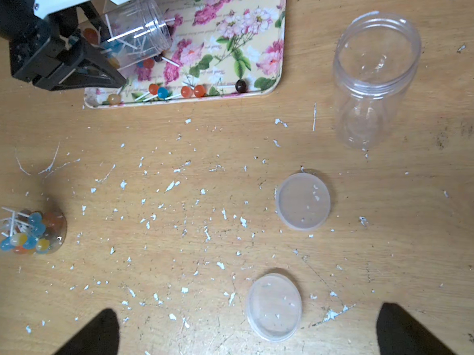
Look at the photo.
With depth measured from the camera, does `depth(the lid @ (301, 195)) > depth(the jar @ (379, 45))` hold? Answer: Yes
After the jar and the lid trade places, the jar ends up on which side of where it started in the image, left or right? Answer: Left
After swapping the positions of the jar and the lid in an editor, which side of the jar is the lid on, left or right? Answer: Right
